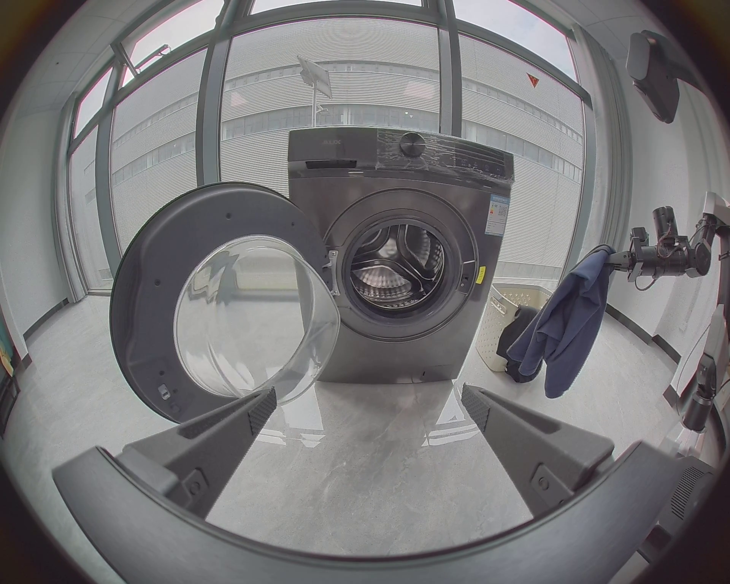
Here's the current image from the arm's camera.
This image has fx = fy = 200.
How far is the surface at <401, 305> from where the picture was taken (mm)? 673 mm.
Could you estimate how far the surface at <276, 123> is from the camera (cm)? 91.8 cm.
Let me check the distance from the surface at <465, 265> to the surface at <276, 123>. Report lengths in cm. 132.8 cm.
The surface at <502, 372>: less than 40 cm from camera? No.
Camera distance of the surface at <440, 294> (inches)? 22.7 in.
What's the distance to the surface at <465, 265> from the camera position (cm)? 53.0 cm.
